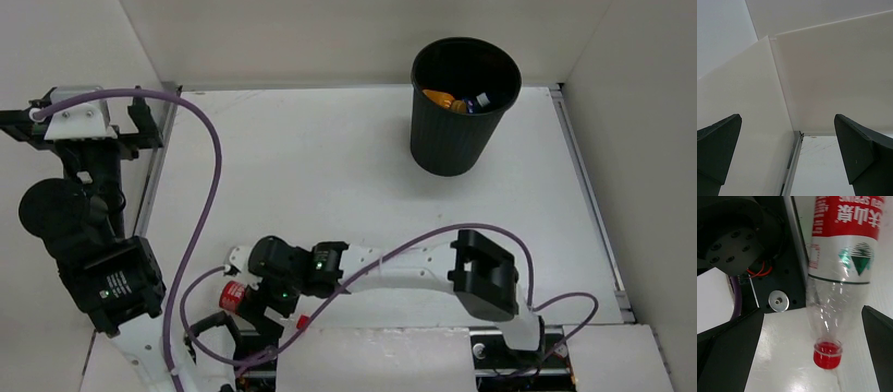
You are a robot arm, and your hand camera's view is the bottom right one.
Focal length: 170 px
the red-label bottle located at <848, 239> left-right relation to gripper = right
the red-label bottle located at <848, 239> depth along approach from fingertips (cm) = 5
